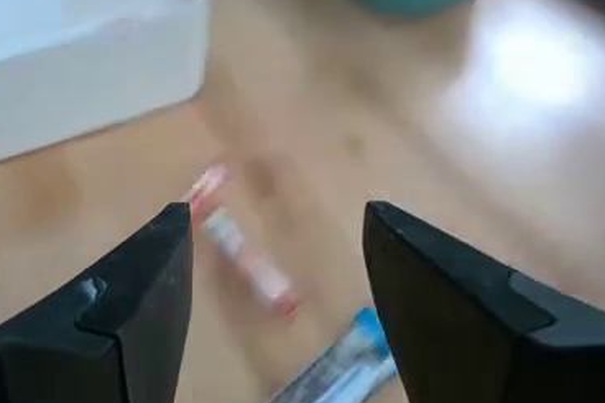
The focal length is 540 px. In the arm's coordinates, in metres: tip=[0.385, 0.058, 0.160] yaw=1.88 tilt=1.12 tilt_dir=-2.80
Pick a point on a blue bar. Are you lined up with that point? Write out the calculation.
Blue bar: pixel (319, 382)
Spot straight below the gripper: below the image
Offset right in the image ≈ 0.013 m
Offset up in the image ≈ 0.024 m
Image right, in the arm's axes = (cos(yaw), sin(yaw)) = (cos(1.88), sin(1.88)) = (-0.304, 0.953)
Image up, in the arm's axes = (-sin(yaw), cos(yaw)) = (-0.953, -0.304)
Move = offset right * image right + offset up * image up = 0.013 * (-0.304, 0.953) + 0.024 * (-0.953, -0.304) = (-0.027, 0.005) m
New position = tip + move = (0.385, 0.058) + (-0.027, 0.005) = (0.358, 0.063) m
Length of the move = sqrt((-0.027)^2 + 0.005^2) = 0.027 m
Lined up (within 0.02 m)? 0.027 >= 0.02, so no
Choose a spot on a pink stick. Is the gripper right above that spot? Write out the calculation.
Pink stick: pixel (245, 250)
Spot straight below the gripper: below the image
Offset right in the image ≈ -0.020 m
Offset up in the image ≈ 0.095 m
Image right, in the arm's axes = (cos(yaw), sin(yaw)) = (cos(1.88), sin(1.88)) = (-0.304, 0.953)
Image up, in the arm's axes = (-sin(yaw), cos(yaw)) = (-0.953, -0.304)
Move = offset right * image right + offset up * image up = -0.020 * (-0.304, 0.953) + 0.095 * (-0.953, -0.304) = (-0.084, -0.048) m
New position = tip + move = (0.385, 0.058) + (-0.084, -0.048) = (0.301, 0.010) m
Length of the move = sqrt((-0.084)^2 + (-0.048)^2) = 0.097 m
Lined up (within 0.02 m)? 0.097 >= 0.02, so no
